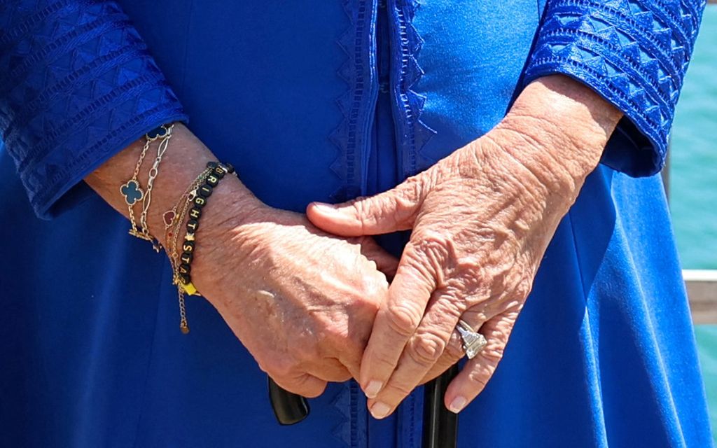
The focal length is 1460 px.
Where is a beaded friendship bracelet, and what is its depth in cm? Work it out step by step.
Position in the image: (191, 227)
Edge pixels: (181, 331), (209, 162)
Span in pixels = sqrt((209 - 181)^2 + (331 - 162)^2) = 171 px
Physical span ≈ 9.5 cm
Distance = focal length * physical span / span in pixels = 1460 * 9.5 / 171 = 81.1 cm
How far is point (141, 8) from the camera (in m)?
0.85
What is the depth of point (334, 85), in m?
0.83
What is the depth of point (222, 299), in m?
0.81
